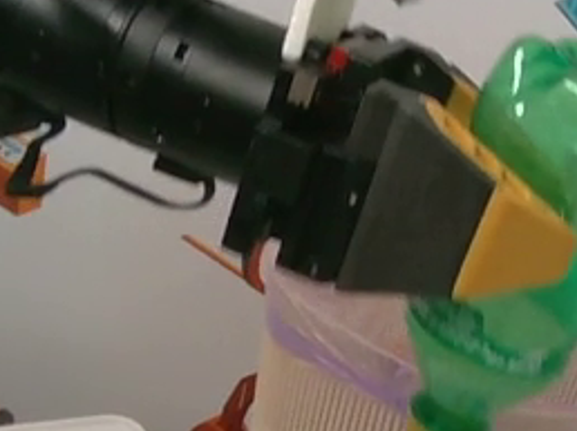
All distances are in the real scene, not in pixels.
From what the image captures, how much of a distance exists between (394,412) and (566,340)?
0.22 m

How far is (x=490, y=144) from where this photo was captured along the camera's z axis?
27.1 cm

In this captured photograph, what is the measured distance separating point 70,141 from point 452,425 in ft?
1.59

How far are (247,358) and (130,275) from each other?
142mm

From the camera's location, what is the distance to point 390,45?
296 millimetres

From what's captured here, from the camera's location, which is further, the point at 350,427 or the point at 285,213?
the point at 350,427

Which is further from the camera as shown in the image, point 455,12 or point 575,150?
point 455,12

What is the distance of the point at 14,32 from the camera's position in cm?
29.4

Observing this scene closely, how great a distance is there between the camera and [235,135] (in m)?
0.28

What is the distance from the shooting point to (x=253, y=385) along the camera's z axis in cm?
86.1

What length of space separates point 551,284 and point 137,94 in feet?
0.47

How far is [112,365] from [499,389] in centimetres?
57.0

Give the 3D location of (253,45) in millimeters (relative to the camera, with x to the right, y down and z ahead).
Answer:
(-10, -53, 283)

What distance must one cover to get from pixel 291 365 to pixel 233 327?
0.29 m

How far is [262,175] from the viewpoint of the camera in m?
0.26

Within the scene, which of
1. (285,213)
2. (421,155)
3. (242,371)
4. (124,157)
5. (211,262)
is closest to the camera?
(421,155)

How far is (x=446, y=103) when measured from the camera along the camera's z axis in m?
0.30

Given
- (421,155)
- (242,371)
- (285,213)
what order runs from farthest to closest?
(242,371), (285,213), (421,155)

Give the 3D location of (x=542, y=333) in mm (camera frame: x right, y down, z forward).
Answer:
(81, 38, 275)

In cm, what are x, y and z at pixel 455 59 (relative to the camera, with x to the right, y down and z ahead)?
(14.9, -13.8, 78.4)

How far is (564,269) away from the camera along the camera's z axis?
0.26 metres

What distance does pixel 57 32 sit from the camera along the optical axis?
290 mm

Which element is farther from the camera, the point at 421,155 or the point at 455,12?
the point at 455,12
